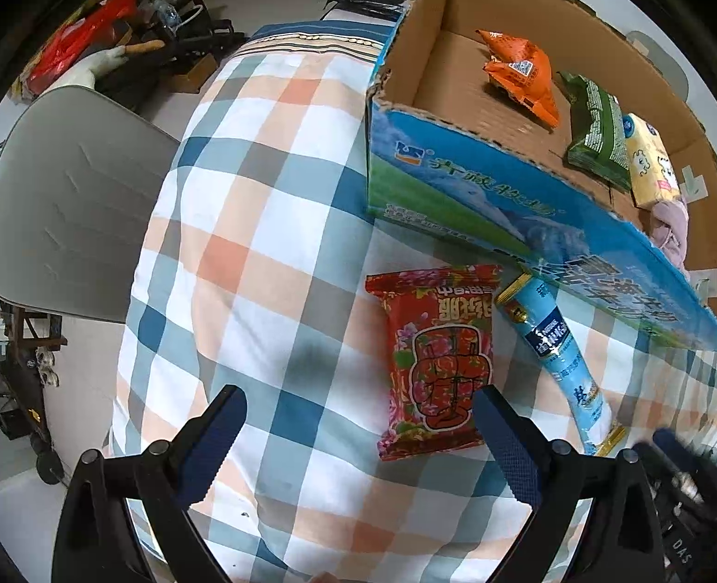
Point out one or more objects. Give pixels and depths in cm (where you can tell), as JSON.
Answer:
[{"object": "orange packet", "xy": [523, 73]}, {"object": "pale yellow tissue pack", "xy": [653, 161]}, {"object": "cardboard box", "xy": [453, 194]}, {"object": "green packet", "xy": [595, 129]}, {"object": "light blue tube-shaped packet", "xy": [560, 356], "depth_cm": 15.1}, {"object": "pink cloth", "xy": [671, 226]}]

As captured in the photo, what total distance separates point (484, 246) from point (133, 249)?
1.979 ft

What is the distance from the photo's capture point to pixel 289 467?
0.478 feet

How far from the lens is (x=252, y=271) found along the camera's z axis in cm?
16.6

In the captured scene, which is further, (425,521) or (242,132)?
(242,132)

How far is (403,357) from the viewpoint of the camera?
0.144 m

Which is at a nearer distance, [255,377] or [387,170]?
[387,170]

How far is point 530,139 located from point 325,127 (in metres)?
0.165

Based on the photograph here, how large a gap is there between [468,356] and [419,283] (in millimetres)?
47

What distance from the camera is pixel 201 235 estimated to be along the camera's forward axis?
0.552 feet

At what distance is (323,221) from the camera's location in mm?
166

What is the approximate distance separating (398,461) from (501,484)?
8.0 cm

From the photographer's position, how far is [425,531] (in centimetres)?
14.1

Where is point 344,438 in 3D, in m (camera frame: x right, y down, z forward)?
(-0.007, 0.084, 0.149)

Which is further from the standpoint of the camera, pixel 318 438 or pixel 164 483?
pixel 318 438

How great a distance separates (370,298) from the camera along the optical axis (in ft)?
0.521

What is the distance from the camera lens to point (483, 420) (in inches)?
3.63

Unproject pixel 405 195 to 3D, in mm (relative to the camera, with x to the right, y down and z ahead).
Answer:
(21, -42, 121)
